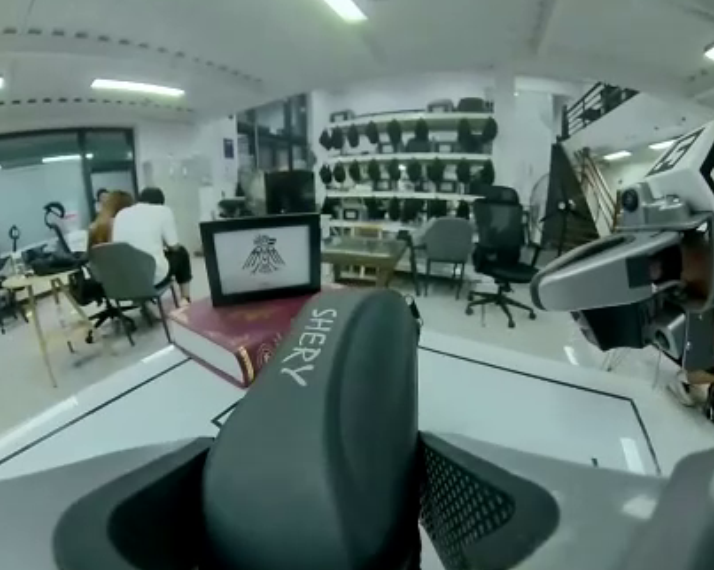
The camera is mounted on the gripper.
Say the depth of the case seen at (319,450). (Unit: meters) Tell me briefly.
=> About 0.06 m.
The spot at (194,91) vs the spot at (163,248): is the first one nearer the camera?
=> no
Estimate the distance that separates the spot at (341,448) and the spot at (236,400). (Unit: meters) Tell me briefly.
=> About 0.21 m, straight-line.
